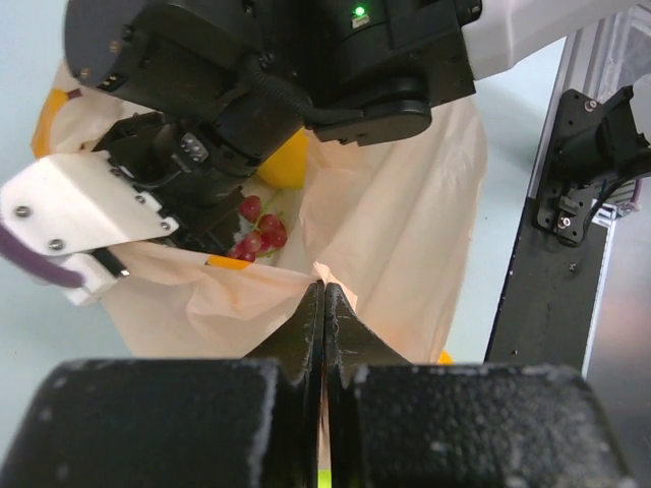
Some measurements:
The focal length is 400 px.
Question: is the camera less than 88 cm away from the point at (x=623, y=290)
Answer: Yes.

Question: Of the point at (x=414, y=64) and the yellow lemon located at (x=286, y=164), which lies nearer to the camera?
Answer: The point at (x=414, y=64).

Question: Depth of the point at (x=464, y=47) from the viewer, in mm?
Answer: 154 mm.

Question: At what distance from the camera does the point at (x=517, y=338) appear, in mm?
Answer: 447 mm.

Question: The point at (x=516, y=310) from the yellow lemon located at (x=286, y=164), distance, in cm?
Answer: 30.7 cm.

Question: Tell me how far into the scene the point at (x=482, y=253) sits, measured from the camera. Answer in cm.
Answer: 46.0 cm.

